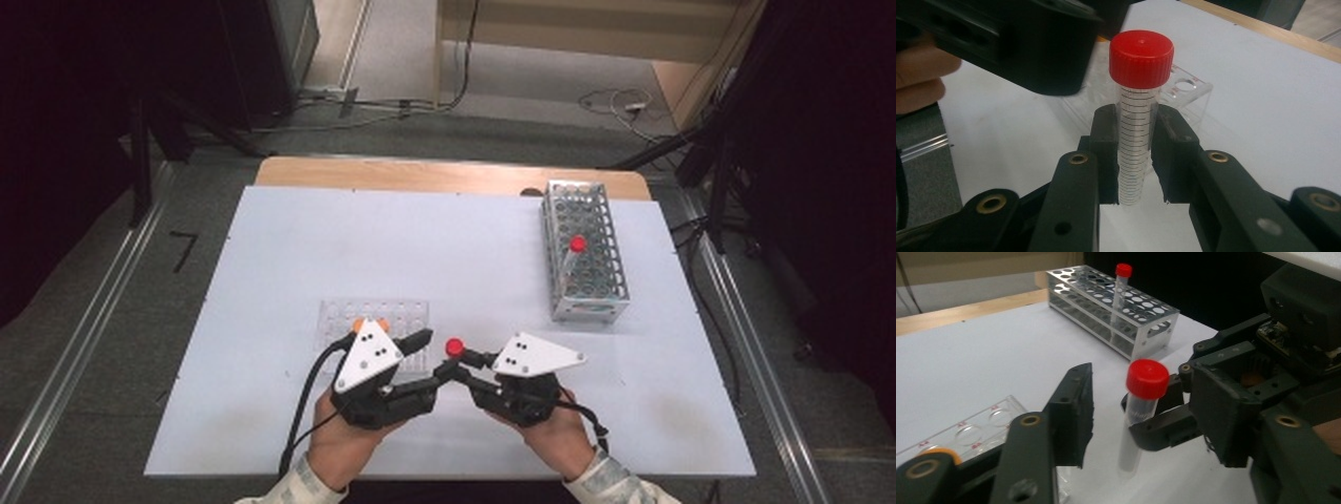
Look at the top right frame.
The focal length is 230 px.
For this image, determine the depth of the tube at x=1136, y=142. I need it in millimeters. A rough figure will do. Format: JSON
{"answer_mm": 85}
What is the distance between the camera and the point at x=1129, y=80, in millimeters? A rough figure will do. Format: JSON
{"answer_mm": 65}
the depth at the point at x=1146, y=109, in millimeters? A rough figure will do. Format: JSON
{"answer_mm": 74}
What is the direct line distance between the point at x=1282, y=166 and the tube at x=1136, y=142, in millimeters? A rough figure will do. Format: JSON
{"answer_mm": 203}
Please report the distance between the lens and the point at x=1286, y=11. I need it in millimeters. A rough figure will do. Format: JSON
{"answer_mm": 1497}
